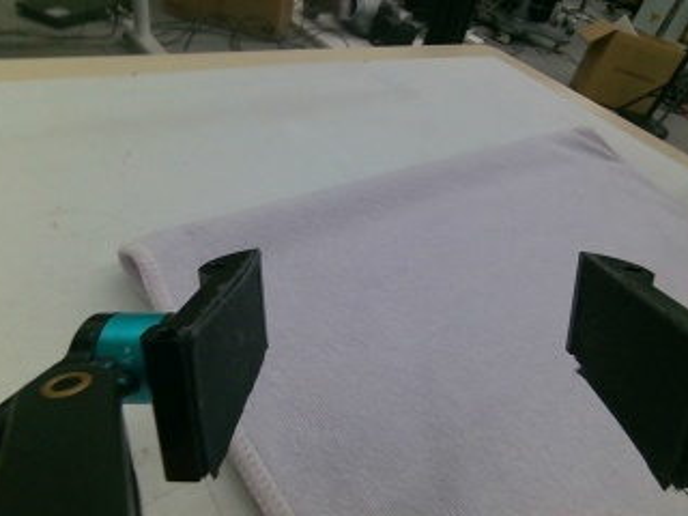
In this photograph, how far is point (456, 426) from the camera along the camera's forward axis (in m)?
0.171

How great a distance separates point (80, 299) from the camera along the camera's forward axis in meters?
0.181

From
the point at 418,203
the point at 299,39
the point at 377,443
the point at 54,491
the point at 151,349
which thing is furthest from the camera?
the point at 299,39

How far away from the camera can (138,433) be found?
0.463 feet

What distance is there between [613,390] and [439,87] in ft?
1.263

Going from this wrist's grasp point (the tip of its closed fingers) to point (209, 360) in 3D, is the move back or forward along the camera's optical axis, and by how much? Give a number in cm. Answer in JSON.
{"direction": "back", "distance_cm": 4.0}

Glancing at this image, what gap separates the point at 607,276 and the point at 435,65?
42.5 cm

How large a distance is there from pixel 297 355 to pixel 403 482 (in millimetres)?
59

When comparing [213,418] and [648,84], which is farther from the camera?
[648,84]

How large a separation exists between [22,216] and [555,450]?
0.780 feet

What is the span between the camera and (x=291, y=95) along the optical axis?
0.344 m

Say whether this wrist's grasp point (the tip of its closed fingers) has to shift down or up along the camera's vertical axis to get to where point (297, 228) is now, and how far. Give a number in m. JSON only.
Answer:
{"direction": "up", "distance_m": 0.022}

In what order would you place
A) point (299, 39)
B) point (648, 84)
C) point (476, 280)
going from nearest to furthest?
point (476, 280) < point (299, 39) < point (648, 84)

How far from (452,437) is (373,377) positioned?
0.120 feet

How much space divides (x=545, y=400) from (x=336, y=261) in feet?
0.362

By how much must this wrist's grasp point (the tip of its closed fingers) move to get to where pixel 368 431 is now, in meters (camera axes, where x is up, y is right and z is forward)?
(-0.053, -0.008, 0.051)

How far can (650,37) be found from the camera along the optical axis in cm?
235.9

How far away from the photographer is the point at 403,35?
2246 mm

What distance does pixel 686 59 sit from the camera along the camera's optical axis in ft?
7.417

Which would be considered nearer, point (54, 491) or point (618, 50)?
point (54, 491)

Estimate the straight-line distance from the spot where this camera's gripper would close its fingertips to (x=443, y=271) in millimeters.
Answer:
126

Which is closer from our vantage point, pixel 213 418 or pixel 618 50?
pixel 213 418

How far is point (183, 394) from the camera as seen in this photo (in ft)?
0.223

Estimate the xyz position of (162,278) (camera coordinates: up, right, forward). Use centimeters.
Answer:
(-0.8, -6.9, 18.2)

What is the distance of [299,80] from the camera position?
14.40 inches

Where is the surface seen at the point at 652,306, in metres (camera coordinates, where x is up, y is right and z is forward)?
(-0.008, 0.051, 0.074)

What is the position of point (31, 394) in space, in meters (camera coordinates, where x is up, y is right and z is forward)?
(-0.017, -0.040, 0.061)
